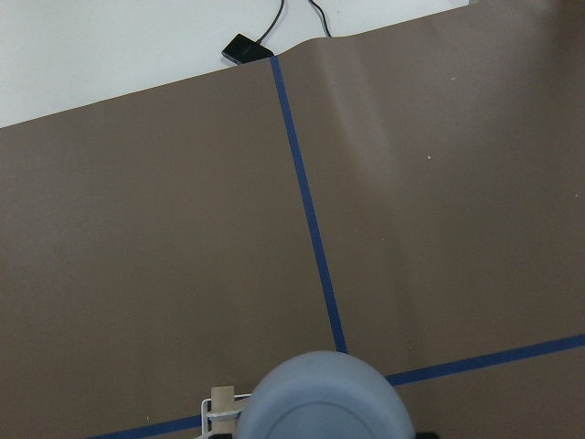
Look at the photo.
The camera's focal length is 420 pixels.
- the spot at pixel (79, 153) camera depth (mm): 530
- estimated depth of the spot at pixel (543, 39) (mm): 490
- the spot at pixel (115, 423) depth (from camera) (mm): 423
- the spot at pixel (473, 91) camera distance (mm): 482
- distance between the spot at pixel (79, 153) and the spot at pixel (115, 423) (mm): 320
